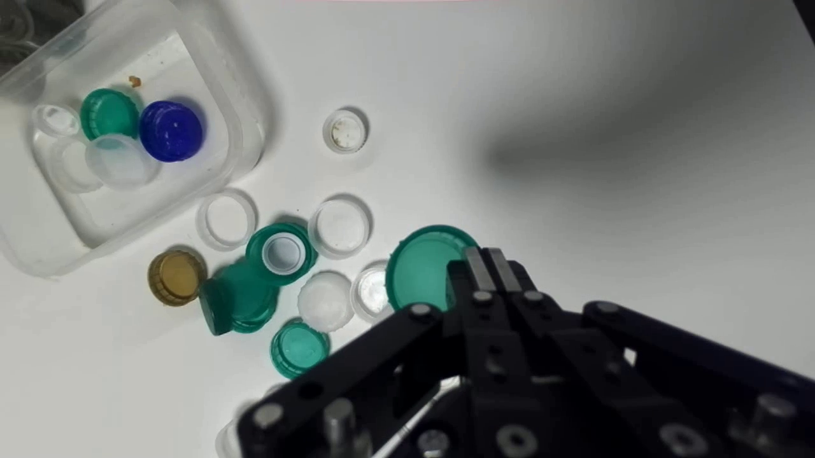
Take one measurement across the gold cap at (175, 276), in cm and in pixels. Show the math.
True size ≈ 4.3 cm
Edges: (163, 304), (186, 251)
Size in the image = √((186 - 163)² + (304 - 251)²) = 58 px
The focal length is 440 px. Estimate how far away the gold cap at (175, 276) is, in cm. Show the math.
Depth = focal length × true size / size in the image = 440 × 4.3 / 58 = 32.6 cm
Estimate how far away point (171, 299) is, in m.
0.32
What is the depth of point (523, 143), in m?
0.27
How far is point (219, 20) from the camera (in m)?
0.29
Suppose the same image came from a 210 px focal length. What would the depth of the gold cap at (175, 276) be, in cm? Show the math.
Depth = focal length × true size / size in the image = 210 × 4.3 / 58 = 15.6 cm
